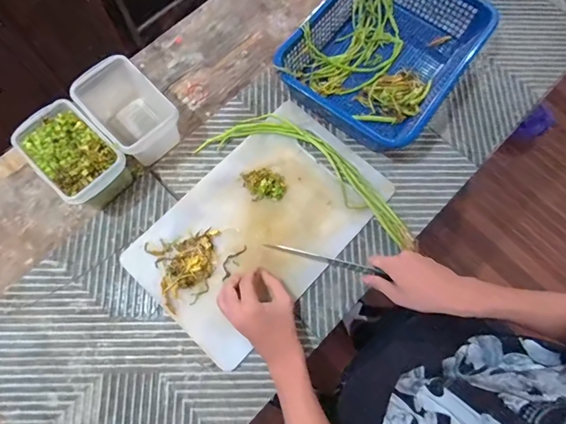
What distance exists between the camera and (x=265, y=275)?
1.967 feet

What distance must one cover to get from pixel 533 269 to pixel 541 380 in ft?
4.965

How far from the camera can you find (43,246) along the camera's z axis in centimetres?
63.1

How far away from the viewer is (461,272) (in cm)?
166.0

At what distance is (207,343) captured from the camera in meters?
0.587

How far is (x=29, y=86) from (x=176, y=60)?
83.2 cm

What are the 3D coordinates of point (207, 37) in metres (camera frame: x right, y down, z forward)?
(-0.142, -0.329, 0.738)

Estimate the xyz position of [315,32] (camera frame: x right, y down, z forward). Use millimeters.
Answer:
(58, -326, 712)

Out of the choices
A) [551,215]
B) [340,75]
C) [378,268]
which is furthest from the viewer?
[551,215]

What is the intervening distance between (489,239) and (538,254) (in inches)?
8.15

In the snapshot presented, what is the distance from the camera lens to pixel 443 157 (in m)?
0.688

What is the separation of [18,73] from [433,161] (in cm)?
126.5

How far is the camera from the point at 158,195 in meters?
0.654

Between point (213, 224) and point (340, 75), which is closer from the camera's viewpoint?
point (213, 224)

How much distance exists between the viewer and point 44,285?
0.605 meters

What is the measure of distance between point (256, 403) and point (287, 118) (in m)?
0.459

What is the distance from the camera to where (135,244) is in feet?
2.027

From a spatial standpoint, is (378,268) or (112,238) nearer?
(378,268)

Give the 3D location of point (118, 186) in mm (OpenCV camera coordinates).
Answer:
(-267, -41, 634)

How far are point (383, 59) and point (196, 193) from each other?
42.4cm

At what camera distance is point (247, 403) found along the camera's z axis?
566mm

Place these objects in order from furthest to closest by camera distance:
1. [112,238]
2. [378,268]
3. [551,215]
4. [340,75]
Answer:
[551,215]
[340,75]
[112,238]
[378,268]

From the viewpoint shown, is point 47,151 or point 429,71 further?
point 429,71
